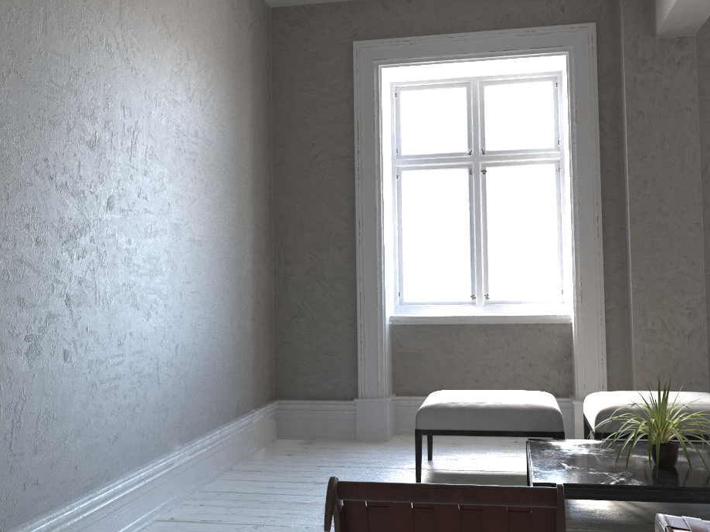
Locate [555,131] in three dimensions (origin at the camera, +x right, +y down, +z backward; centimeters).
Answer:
(154, -104, -519)

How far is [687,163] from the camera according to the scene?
4.42 meters

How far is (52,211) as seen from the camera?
278 centimetres

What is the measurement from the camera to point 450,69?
512 cm

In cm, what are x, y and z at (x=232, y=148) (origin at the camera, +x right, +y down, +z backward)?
(-80, -77, -455)

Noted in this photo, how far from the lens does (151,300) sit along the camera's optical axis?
11.5 feet

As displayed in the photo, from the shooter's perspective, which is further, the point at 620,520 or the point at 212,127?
the point at 212,127

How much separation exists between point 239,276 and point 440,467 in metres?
1.80

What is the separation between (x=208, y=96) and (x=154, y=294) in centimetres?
136

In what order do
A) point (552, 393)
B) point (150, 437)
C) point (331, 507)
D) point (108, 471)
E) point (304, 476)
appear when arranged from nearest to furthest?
point (331, 507) → point (108, 471) → point (150, 437) → point (304, 476) → point (552, 393)

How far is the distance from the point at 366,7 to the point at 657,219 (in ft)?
8.62

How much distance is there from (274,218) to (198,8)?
5.51 ft

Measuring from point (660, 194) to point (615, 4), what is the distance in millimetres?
1429

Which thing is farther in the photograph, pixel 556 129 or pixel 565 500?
pixel 556 129

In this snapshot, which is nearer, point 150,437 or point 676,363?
point 150,437

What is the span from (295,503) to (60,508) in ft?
4.10

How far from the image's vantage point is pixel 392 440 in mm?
5021

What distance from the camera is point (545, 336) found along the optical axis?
5.00 m

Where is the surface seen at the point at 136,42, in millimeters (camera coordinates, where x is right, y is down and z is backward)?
(-1070, -1099, -3407)

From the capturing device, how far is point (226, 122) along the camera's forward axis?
14.6ft

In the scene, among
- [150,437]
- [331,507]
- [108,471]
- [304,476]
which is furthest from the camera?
[304,476]

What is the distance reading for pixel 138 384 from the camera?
3.38m

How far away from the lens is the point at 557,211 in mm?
5170
